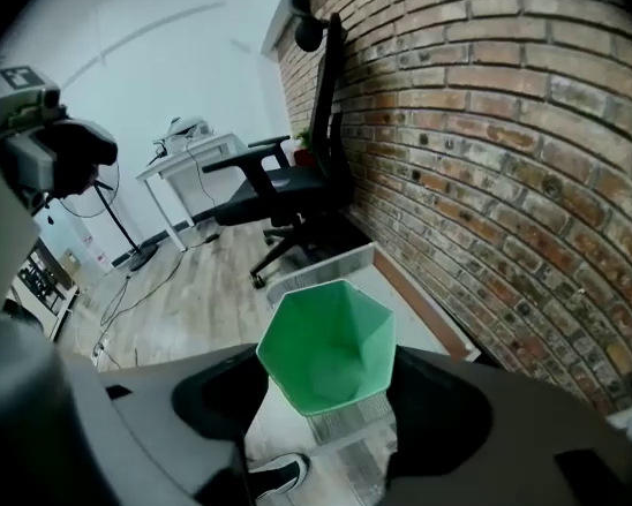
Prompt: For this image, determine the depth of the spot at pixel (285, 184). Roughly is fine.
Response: 70 centimetres

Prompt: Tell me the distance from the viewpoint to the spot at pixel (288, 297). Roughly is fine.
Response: 10 centimetres

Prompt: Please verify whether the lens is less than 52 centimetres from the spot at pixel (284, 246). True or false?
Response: False

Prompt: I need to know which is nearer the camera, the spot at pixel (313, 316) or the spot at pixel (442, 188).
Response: The spot at pixel (313, 316)

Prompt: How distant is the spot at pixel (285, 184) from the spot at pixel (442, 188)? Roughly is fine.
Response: 57 centimetres

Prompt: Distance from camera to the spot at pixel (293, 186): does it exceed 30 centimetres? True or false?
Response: True

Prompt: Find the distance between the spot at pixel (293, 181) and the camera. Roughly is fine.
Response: 72 centimetres

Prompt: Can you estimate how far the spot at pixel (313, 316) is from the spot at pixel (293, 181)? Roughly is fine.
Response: 72 centimetres

